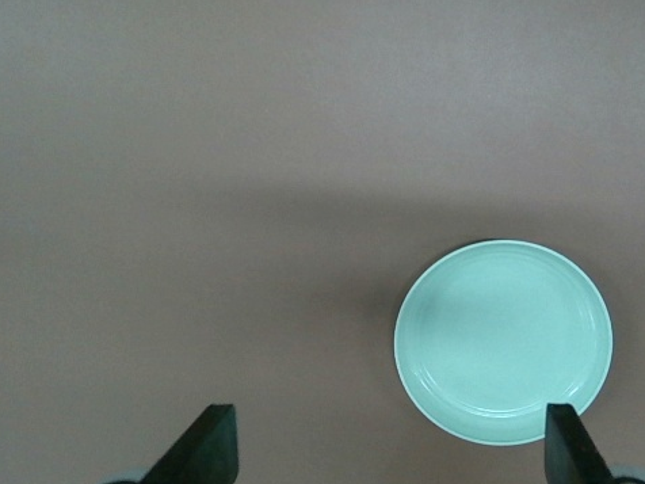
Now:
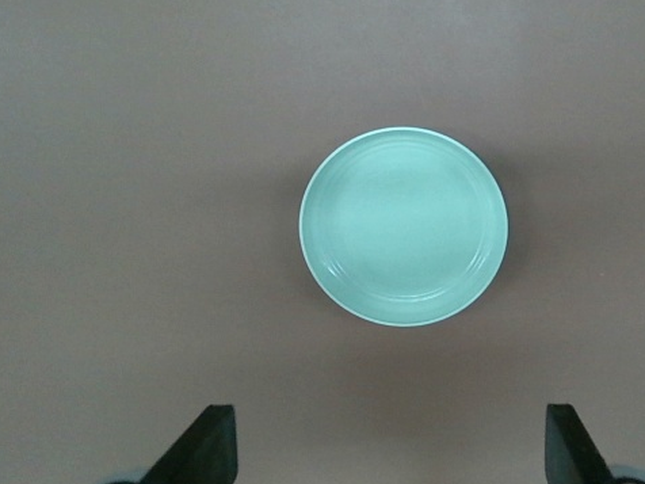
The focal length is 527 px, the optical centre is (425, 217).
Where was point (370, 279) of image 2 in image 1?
[452, 385]
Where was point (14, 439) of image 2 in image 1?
[34, 476]
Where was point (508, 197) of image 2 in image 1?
[616, 331]
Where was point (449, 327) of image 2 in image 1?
[520, 450]
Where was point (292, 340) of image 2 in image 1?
[353, 431]
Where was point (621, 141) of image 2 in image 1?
out of view
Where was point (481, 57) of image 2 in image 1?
[616, 186]
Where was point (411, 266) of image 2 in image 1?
[497, 380]
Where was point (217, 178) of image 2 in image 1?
[321, 251]
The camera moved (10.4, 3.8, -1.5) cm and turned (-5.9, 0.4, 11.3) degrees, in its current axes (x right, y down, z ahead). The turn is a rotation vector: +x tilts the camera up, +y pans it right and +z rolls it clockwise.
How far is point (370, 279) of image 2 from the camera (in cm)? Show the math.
Match in image 1: (452, 385)
Lens distortion: small
Corrected for the turn = (452, 385) rotated by (5.9, -0.4, -11.3) degrees = (474, 319)
Parallax in x = 474 − 370 = 104 px
Pixels from centre = 474 − 425 = 49 px
Depth = (focal length × move right − pixels from centre × move ahead) ÷ parallax = (527 × 10.4 − 49 × (-1.5)) ÷ 104 = (5480.8 − (-73.5)) ÷ 104 = 5554.3 ÷ 104 = 53.4 cm
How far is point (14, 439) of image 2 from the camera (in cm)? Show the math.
Match in image 1: (34, 476)
Lens distortion: small
Corrected for the turn = (34, 476) rotated by (5.9, -0.4, -11.3) degrees = (99, 480)
Parallax in x = 99 − 14 = 85 px
Pixels from centre = 99 − 425 = -326 px
Depth = (focal length × move right − pixels from centre × move ahead) ÷ parallax = (527 × 10.4 − (-326) × (-1.5)) ÷ 85 = (5480.8 − 489) ÷ 85 = 4991.8 ÷ 85 = 58.7 cm
